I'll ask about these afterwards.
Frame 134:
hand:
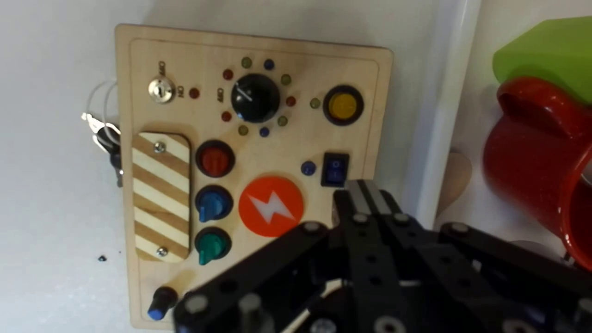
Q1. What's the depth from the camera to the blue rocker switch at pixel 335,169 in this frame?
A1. approximately 7.9 in

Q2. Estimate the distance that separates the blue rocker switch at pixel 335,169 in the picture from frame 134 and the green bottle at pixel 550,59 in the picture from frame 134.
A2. approximately 4.8 in

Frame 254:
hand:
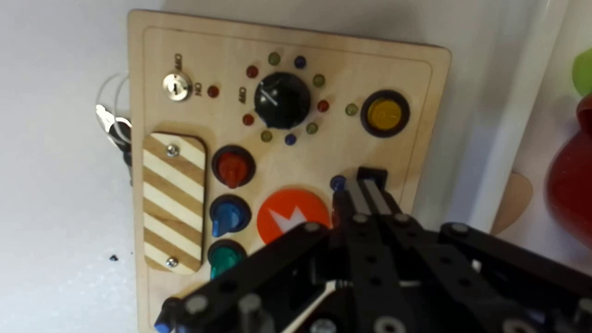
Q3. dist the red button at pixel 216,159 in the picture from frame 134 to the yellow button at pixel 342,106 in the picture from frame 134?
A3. approximately 3.1 in

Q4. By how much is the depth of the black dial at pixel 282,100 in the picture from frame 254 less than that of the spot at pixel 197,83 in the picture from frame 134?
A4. 1.2 in

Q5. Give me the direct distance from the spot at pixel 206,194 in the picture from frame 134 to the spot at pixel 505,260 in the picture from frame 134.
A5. approximately 6.0 in

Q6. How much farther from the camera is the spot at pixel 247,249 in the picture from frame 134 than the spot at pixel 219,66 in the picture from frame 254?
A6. 2.3 in

